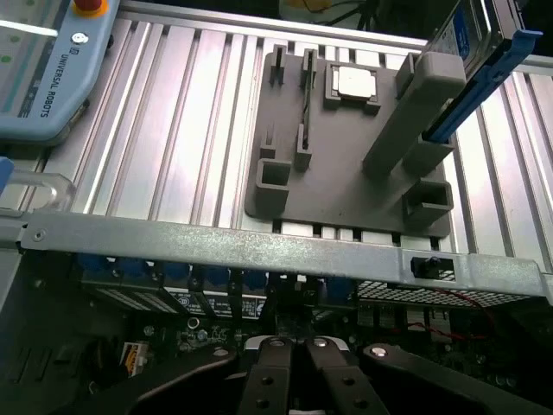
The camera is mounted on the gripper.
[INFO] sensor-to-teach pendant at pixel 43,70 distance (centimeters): 35.2
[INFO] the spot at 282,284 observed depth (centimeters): 18.0
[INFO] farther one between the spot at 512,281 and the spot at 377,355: spot at 512,281
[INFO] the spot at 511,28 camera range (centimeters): 24.4
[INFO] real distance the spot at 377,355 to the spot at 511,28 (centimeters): 26.7
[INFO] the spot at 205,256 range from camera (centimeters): 14.1
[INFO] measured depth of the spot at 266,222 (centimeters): 33.6
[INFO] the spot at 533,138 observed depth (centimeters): 41.1
